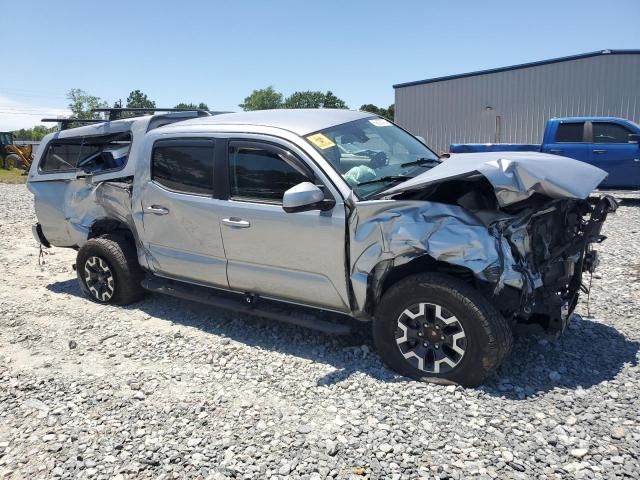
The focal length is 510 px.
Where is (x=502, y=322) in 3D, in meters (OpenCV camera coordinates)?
(1.17, 0.53, 3.26)

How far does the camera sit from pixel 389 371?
12.2 ft

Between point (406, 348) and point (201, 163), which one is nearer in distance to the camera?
point (406, 348)

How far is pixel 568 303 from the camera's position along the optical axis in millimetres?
3693

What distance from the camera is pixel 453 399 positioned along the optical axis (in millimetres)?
3270

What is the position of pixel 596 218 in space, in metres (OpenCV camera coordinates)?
(2.06, -0.16, 3.79)

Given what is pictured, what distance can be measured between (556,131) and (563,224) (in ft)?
30.7

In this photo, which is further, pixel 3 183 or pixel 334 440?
pixel 3 183

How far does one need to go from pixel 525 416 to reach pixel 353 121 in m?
2.75

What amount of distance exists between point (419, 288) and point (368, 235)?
1.67 ft

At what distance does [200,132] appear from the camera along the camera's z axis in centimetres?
454

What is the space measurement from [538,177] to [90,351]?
12.6 ft

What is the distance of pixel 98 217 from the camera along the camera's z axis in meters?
5.57

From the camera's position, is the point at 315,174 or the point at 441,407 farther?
the point at 315,174

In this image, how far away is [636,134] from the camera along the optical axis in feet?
37.3

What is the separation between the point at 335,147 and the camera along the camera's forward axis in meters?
4.05

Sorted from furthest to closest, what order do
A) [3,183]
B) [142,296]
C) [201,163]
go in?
[3,183] > [142,296] > [201,163]

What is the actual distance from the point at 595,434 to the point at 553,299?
915 mm

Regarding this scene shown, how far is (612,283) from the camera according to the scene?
554 centimetres

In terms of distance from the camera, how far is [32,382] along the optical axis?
153 inches

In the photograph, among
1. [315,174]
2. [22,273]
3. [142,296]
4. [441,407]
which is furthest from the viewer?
[22,273]

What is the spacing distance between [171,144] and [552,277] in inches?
136

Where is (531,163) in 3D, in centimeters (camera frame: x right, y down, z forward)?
(138, -50, 333)
